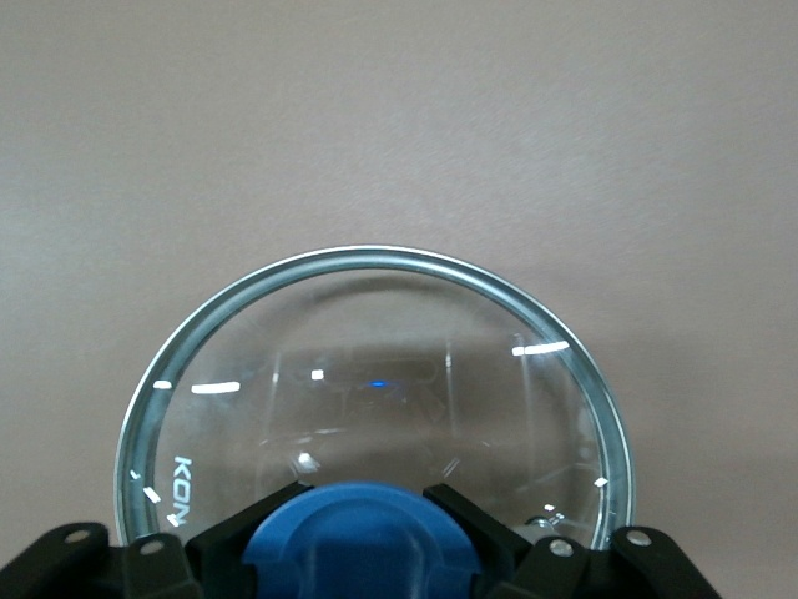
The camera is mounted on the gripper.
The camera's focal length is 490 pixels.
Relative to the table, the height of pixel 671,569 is 0.10 metres.
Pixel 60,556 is 0.11 metres above the table.
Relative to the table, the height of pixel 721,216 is 0.00 metres.
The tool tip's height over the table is 0.04 metres.
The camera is 0.20 metres above the table.
